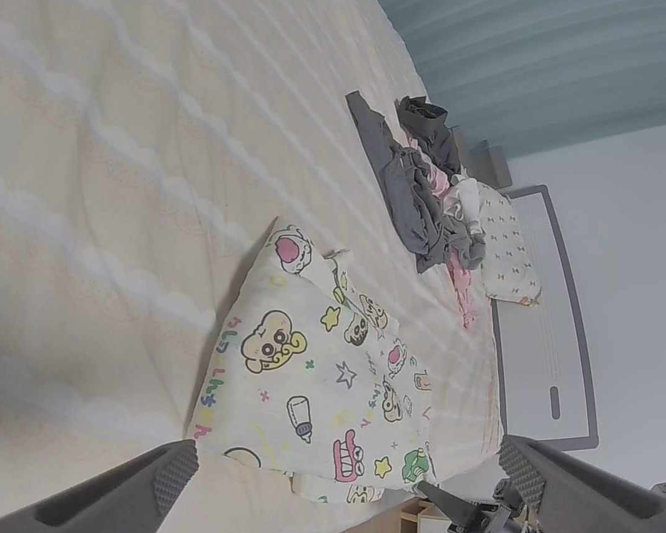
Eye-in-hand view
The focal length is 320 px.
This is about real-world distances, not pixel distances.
So how far is the spot at pixel (550,197) from the spot at pixel (642,291)? Answer: About 0.746m
Which is more close to camera, the spot at pixel (550,197) or the spot at pixel (260,494)? Answer: The spot at pixel (260,494)
Say the depth of the spot at pixel (307,136). Answer: About 0.380m
Along the viewing direction, how far away is the spot at pixel (560,96)? Answer: About 1.460m
Need the closer of the spot at pixel (642,291) and the spot at pixel (291,88) to the camera. Answer: The spot at pixel (291,88)
